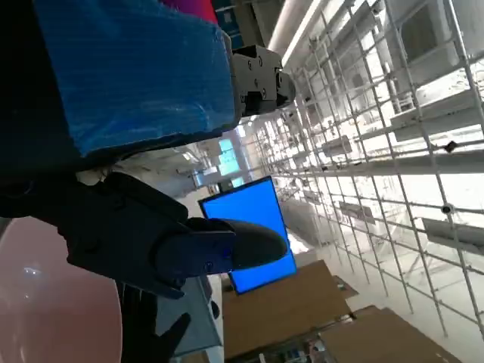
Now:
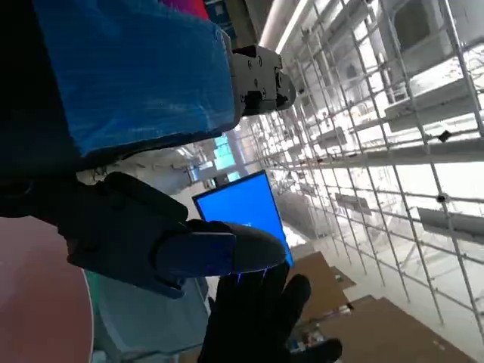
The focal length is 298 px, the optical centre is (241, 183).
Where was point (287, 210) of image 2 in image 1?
[291, 217]
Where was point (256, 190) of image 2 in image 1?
[261, 196]
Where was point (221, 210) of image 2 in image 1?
[226, 215]
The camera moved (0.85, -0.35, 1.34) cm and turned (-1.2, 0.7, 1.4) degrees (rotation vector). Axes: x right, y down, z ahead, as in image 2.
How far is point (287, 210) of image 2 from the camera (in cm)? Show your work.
Match in image 1: (291, 217)
Lens distortion: small
Without the rotation = (291, 217) rotated by (1.2, -0.7, -1.4) degrees = (288, 209)
Disparity in x = 288 - 287 = 1 px, too small to triangulate
Estimated depth ≈ 603.6 cm
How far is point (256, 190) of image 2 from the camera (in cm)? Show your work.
Match in image 1: (261, 196)
Lens distortion: small
Without the rotation = (261, 196) rotated by (1.2, -0.7, -1.4) degrees = (258, 189)
Disparity in x = 258 - 256 = 2 px, too small to triangulate
Estimated depth ≈ 120.8 cm
